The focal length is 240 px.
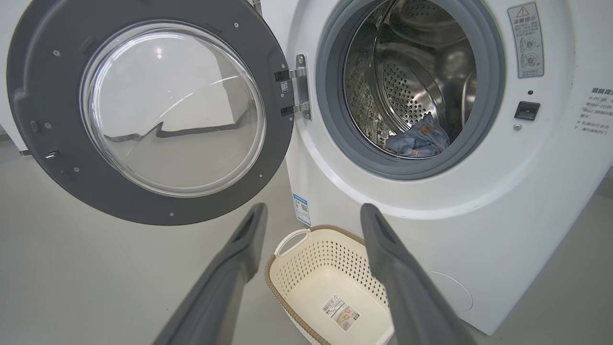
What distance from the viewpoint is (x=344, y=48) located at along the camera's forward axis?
46.0 cm

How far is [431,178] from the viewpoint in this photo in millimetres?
400

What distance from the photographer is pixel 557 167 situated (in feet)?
0.84

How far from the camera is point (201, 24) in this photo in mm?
363

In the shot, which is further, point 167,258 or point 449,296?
point 167,258

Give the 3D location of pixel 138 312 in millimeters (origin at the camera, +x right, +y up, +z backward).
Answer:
(-431, -363, -590)

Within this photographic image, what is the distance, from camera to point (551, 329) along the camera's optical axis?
0.44 m

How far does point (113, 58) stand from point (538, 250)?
0.64 metres

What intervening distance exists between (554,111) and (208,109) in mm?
468

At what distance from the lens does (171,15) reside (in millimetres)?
339

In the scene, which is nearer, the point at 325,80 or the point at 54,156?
the point at 54,156

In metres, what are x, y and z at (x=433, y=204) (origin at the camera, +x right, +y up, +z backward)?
(0.227, -0.058, -0.414)

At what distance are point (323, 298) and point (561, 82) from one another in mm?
561

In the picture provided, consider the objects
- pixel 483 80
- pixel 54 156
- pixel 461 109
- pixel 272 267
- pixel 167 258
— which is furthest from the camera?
pixel 167 258

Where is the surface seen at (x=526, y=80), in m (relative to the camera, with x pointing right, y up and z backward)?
(0.255, 0.105, -0.259)

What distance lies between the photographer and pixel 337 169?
556mm

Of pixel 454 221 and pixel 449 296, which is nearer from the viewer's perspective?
pixel 454 221

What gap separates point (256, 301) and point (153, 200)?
1.141ft

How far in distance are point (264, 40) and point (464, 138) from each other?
14.51 inches

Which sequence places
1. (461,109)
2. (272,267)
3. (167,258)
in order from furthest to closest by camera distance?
(167,258)
(461,109)
(272,267)

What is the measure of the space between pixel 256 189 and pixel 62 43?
1.260 feet

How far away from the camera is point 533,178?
0.28m

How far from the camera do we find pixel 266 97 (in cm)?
46.0
